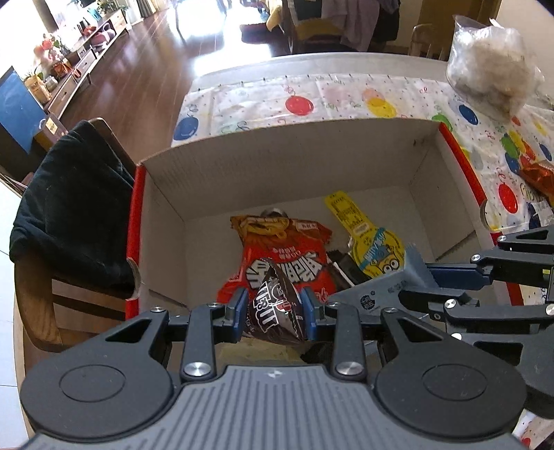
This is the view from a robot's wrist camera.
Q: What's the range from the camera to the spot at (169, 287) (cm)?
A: 20.6 cm
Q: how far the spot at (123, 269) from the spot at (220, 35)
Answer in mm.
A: 2593 mm
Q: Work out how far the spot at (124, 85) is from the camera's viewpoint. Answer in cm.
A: 180.2 cm
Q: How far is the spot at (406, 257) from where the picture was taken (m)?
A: 0.163 m
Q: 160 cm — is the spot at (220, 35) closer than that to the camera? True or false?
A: false
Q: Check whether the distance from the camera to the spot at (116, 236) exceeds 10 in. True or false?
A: true
